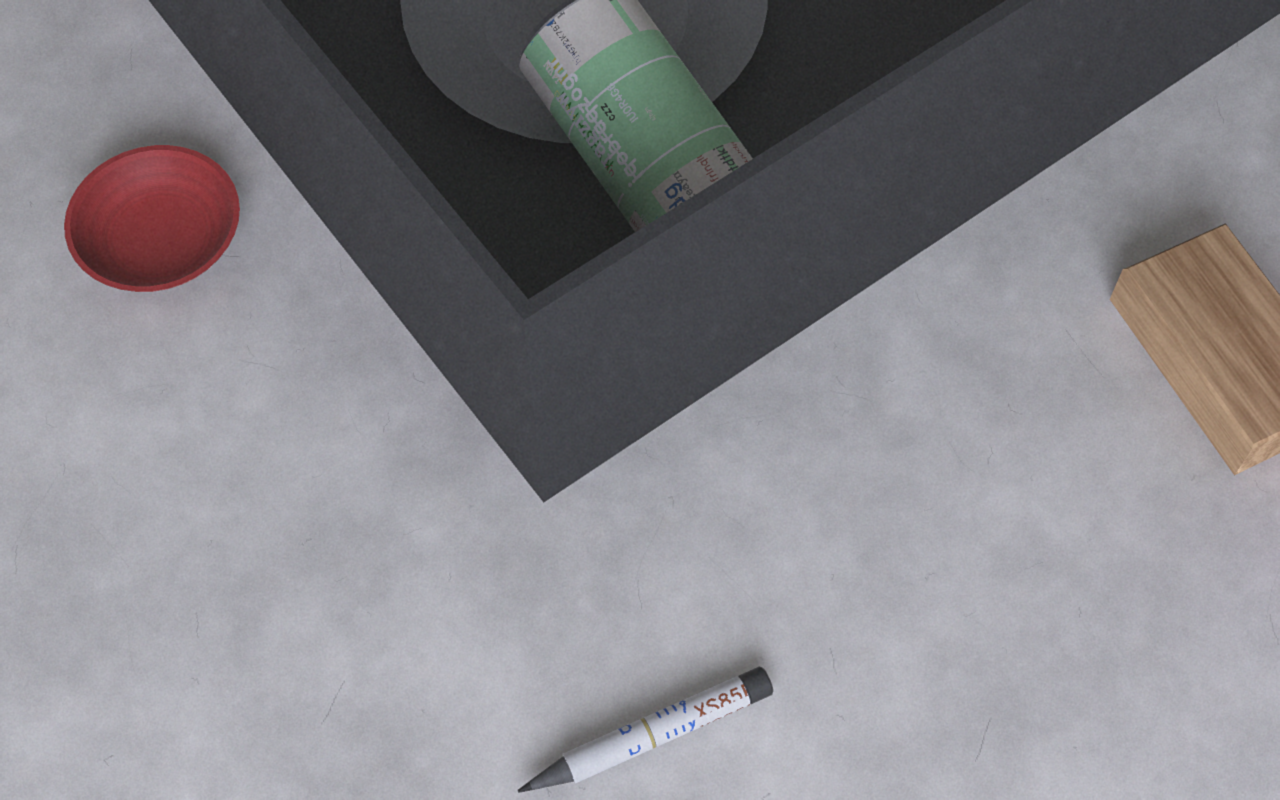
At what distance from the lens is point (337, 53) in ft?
3.230

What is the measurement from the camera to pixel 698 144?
0.868 m

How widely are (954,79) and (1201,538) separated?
0.244 metres

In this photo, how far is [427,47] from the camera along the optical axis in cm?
96.5

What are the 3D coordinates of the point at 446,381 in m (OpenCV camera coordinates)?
(-0.093, -0.009, 0.897)

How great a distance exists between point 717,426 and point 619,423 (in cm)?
5.7

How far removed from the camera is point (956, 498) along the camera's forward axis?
0.869m

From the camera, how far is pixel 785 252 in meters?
0.826

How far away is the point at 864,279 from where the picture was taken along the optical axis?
911mm

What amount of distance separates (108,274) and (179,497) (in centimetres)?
12.3

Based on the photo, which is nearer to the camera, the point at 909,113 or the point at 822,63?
the point at 909,113

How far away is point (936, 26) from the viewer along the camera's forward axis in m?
0.993

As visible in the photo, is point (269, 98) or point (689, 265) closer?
point (689, 265)

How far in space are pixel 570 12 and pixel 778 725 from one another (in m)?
0.344

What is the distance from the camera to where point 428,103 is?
0.969 metres

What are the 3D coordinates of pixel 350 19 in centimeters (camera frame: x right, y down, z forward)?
(-15.4, -20.3, 99.5)
